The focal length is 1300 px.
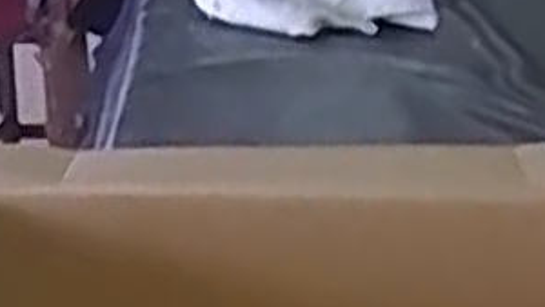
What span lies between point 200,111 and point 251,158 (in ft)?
0.578

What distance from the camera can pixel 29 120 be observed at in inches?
105.06

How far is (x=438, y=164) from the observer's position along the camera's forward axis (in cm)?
93.4

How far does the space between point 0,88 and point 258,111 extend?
169.1 cm

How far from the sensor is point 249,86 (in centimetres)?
116.2

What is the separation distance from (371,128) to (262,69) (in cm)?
15.1

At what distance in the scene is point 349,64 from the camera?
3.994ft

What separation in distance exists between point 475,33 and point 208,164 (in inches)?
16.38

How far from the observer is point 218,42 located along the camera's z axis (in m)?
1.335

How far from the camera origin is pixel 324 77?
3.882 ft

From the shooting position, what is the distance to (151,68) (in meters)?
1.214

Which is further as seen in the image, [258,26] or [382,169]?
[258,26]

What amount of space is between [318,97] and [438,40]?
0.223 meters

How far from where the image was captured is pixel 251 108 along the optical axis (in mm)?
1149

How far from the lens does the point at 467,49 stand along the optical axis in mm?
1293

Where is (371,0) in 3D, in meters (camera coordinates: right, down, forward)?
(0.101, -0.156, 1.328)

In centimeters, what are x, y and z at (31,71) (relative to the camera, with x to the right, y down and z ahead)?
(-50.2, -17.0, 270.0)

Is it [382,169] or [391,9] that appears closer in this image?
[382,169]

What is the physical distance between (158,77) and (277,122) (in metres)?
0.145

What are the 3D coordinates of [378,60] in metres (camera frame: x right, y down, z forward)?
(0.099, -0.087, 1.216)
